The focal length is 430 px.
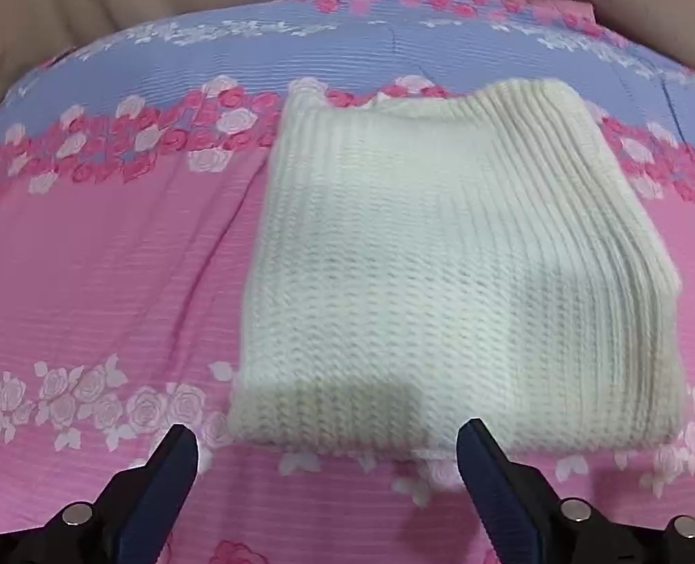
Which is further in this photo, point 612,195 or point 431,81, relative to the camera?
point 431,81

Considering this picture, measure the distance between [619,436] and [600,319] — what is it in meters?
0.052

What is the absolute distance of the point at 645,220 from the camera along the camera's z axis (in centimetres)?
17.0

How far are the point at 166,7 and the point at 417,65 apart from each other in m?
0.389

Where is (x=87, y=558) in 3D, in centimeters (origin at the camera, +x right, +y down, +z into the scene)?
(-4.7, 5.0, 5.4)

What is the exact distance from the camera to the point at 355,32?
42.3 centimetres

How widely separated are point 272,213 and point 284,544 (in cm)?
15.8

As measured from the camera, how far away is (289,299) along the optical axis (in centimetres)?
17.0

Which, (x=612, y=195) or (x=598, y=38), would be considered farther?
(x=598, y=38)

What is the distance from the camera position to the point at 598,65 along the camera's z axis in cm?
39.9

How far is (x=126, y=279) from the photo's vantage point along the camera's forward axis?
0.845 ft

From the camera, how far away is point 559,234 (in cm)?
18.3

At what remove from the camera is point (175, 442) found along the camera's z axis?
0.094 m

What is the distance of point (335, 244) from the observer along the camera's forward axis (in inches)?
7.05

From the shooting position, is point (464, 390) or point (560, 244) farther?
point (560, 244)

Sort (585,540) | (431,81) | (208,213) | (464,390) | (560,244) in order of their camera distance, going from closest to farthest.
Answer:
(585,540), (464,390), (560,244), (208,213), (431,81)

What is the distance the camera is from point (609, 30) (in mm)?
458

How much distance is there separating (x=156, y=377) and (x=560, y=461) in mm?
226

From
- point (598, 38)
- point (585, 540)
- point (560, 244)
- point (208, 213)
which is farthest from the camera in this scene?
point (598, 38)

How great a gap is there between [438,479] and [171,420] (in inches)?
5.59

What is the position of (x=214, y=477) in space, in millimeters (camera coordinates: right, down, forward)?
(-66, 98, 189)

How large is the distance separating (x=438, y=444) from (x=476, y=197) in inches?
4.64

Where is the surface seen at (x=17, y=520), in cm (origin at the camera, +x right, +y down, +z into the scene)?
(-19.6, 13.9, 16.4)
